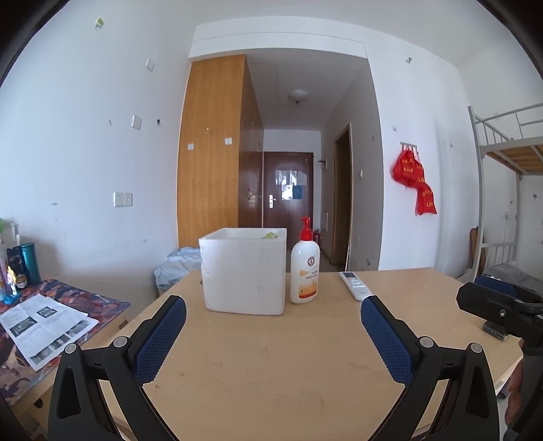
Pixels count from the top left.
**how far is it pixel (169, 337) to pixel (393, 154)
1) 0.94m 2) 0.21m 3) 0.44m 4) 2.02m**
4

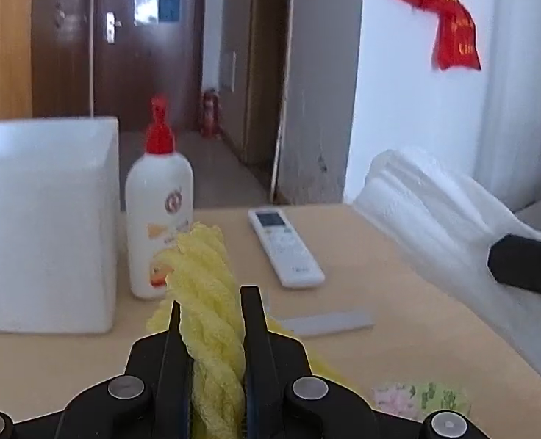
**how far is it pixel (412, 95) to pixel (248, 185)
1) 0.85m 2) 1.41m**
2

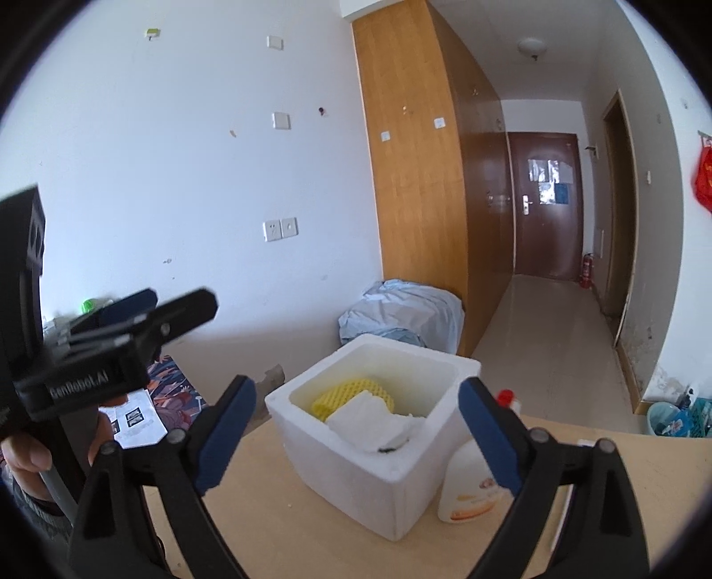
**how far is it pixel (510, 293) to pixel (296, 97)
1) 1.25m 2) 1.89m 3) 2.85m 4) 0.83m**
3

